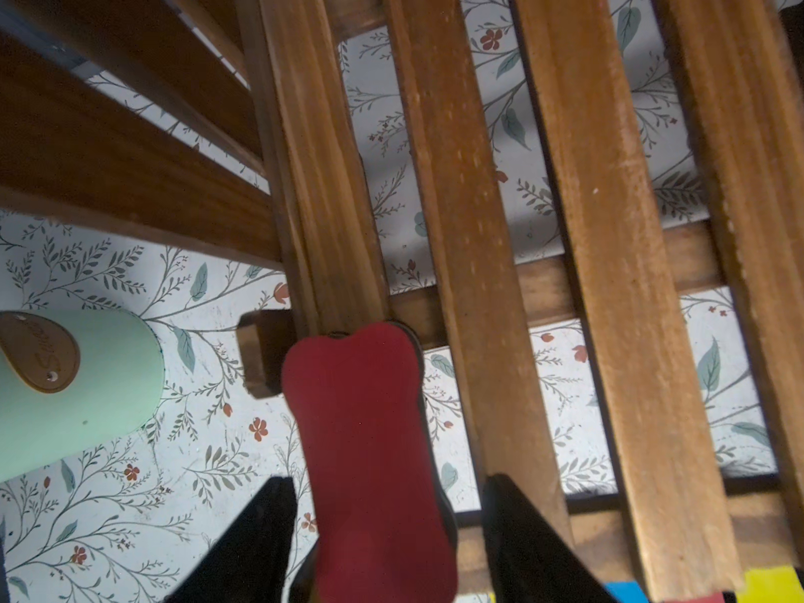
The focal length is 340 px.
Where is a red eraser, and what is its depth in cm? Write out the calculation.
Location: (352, 380)
Endpoints: (310, 480), (430, 459)
Apparent size = √((430 − 310)² + (480 − 459)²) = 122 px
Real size ≈ 3.2 cm
Depth = focal length × real size / apparent size = 340 × 3.2 / 122 = 8.9 cm
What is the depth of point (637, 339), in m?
0.09
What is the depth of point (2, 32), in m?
0.05
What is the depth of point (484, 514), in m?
0.09
